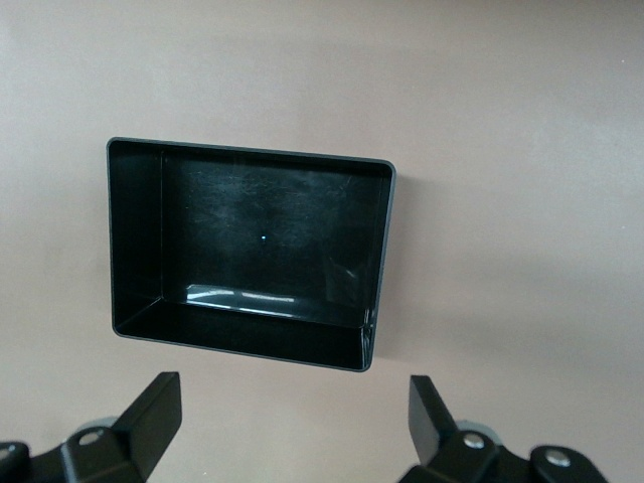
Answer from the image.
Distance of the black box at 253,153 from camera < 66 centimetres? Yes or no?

Yes

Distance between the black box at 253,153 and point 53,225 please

Around 33.9 centimetres

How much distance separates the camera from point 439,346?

Around 52.8 centimetres

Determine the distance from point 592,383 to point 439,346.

Around 20.5 centimetres

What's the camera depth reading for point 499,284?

Around 50.3 centimetres

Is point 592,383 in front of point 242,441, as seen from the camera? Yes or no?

Yes

